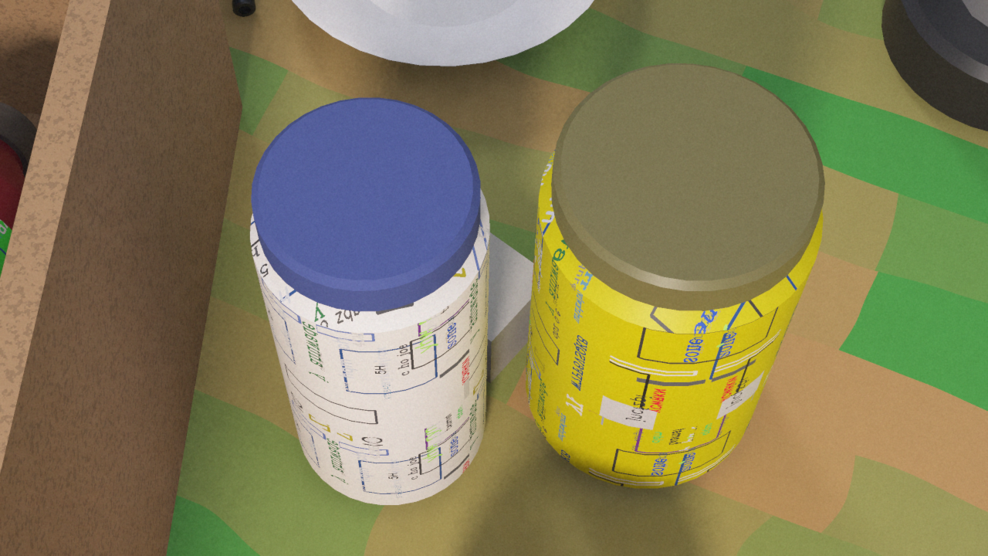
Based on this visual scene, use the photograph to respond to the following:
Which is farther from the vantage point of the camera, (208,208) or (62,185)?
(208,208)

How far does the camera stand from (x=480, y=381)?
46.5cm

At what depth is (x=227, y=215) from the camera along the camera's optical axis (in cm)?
56.0

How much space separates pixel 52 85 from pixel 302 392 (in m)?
0.118

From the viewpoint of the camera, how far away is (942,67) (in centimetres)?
56.6

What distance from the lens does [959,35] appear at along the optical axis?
1.846ft

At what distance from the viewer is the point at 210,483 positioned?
50.8cm

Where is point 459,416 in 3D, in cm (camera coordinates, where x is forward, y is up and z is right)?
(46.2, -4.3, -1.1)

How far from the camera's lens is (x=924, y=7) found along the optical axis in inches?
22.40

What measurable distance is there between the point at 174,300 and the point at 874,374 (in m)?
0.246

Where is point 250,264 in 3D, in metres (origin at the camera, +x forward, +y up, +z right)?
(0.550, 0.005, -0.090)

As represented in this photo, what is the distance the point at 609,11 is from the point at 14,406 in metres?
0.344

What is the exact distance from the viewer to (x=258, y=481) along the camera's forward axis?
0.509 metres

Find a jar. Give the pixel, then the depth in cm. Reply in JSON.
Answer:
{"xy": [667, 269], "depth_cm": 39.0}

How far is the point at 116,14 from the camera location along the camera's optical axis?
0.399 meters

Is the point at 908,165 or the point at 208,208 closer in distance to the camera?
the point at 208,208

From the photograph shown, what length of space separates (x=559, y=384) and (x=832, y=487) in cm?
11.1

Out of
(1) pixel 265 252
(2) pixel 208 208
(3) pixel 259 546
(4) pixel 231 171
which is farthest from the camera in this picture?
(4) pixel 231 171
